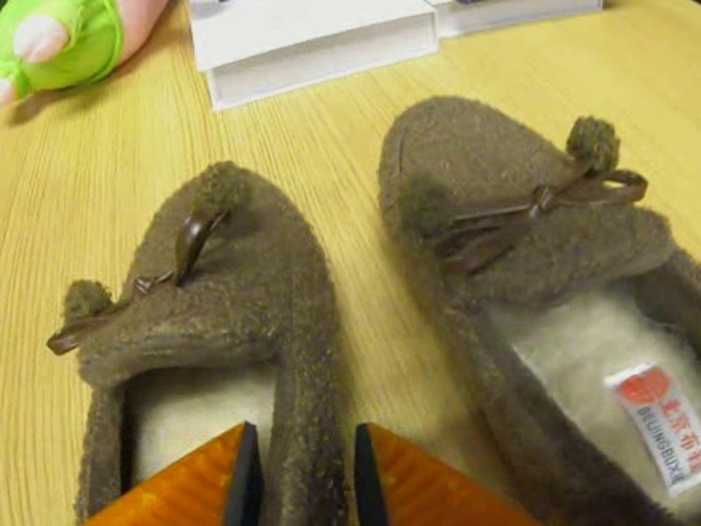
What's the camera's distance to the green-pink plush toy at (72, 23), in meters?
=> The distance between the lens and the green-pink plush toy at (72, 23) is 0.290m.
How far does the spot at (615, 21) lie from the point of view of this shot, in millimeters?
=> The spot at (615, 21) appears at a camera distance of 348mm.
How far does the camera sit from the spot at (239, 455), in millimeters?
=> The depth of the spot at (239, 455) is 126mm.
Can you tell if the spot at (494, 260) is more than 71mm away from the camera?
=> yep
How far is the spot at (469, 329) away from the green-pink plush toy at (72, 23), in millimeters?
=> The distance separating the spot at (469, 329) and the green-pink plush toy at (72, 23) is roughly 340mm.
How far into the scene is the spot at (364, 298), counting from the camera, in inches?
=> The distance between the lens and the spot at (364, 298) is 8.4in.
